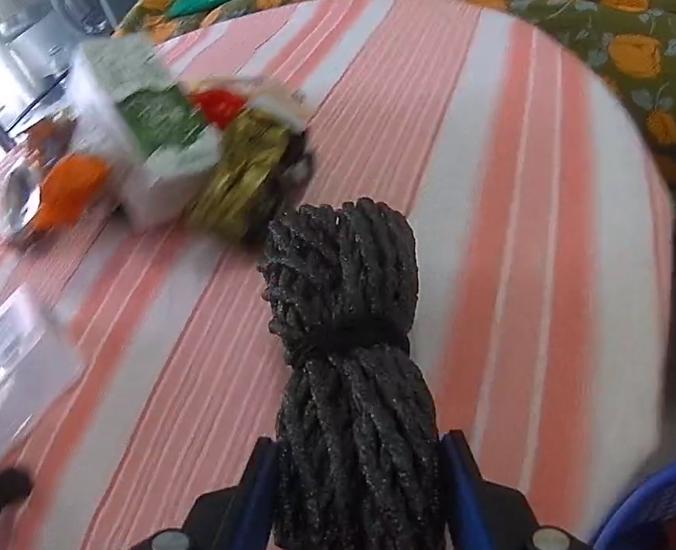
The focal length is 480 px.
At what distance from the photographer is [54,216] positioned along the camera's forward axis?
0.218 m

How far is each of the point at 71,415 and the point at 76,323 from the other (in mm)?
58

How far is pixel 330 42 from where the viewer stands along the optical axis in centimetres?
36.5

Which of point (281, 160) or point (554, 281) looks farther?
point (281, 160)

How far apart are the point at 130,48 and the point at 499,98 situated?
0.209 m

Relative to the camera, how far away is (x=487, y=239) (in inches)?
7.31

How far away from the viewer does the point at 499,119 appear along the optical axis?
237 mm

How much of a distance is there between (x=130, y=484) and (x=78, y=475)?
31 millimetres

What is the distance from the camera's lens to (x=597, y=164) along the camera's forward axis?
19.7cm

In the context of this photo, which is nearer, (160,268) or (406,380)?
(406,380)

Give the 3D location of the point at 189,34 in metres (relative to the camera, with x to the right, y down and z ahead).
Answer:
(-0.177, -0.292, 0.510)

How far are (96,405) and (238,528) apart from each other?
14.0cm

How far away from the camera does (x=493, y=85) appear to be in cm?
26.1

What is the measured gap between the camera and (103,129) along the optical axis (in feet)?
0.714

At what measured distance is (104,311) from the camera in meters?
0.226

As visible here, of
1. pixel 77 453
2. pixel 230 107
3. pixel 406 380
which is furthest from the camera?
pixel 230 107

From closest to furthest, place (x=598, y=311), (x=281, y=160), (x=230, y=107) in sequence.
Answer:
(x=598, y=311)
(x=281, y=160)
(x=230, y=107)

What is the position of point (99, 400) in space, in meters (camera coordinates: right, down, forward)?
(-0.106, 0.052, 0.189)

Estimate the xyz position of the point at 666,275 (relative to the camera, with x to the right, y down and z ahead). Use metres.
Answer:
(0.128, -0.004, 0.158)

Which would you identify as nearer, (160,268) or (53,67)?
(160,268)

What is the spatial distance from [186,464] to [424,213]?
0.139 metres

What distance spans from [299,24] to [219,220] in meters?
0.303

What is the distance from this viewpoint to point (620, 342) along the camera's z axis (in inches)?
5.52
